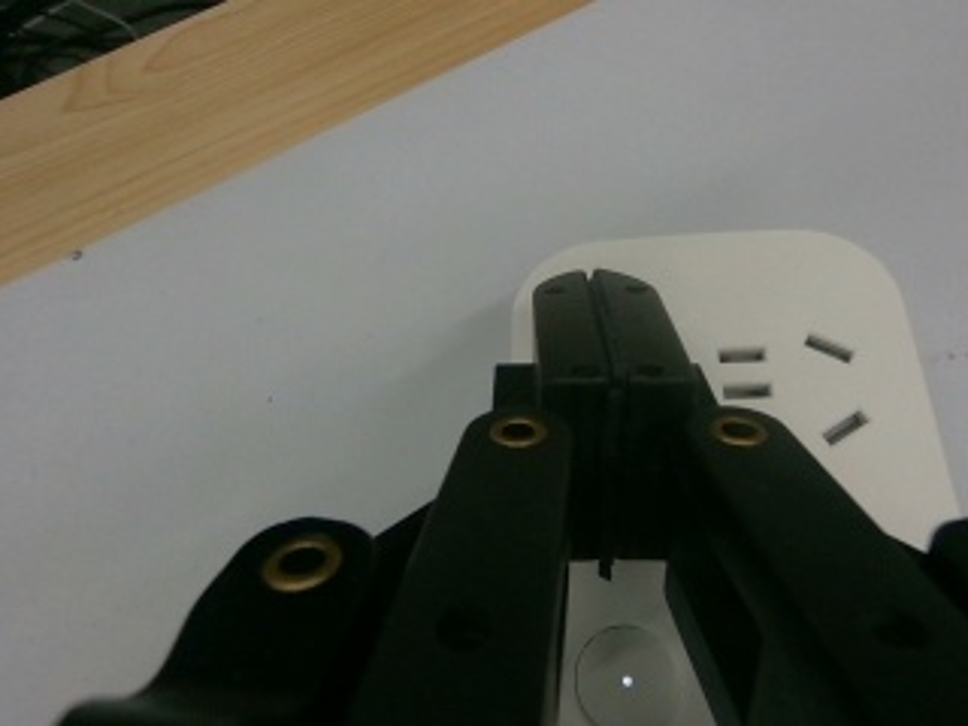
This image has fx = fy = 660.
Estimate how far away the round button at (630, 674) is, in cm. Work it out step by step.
Actual size ≈ 1.3 cm
Opposite edges: (576, 674), (673, 674)
Size in pixels = 673 − 576 = 97 px
Depth = focal length × actual size ÷ size in pixels = 660 × 1.3 ÷ 97 = 8.8 cm
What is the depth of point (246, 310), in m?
0.161
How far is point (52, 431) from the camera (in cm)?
15.2
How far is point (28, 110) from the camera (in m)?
0.227
